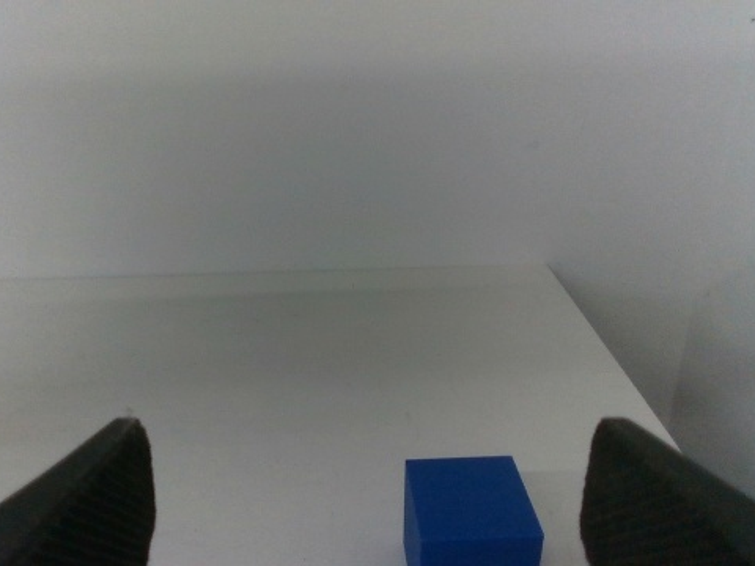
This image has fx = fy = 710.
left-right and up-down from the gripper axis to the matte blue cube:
Right: 2.1 inches / down: 5.0 inches
